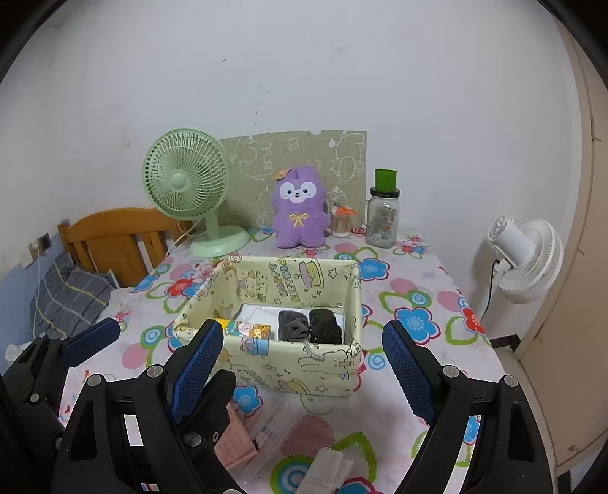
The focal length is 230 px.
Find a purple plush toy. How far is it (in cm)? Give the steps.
Position in the image: (298, 196)
Opposite edges: (275, 209), (323, 206)
Apparent span = sqrt((323 - 275)^2 + (209 - 206)^2) = 48 px
Physical span ≈ 11.9 cm
Depth = focal length * physical span / apparent span = 230 * 11.9 / 48 = 57.0 cm
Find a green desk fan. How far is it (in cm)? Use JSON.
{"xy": [186, 172], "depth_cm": 41.8}
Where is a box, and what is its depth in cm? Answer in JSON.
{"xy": [281, 282], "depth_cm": 34.1}
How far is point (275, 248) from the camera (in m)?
0.589
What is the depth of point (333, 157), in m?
0.597
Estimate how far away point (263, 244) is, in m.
0.608
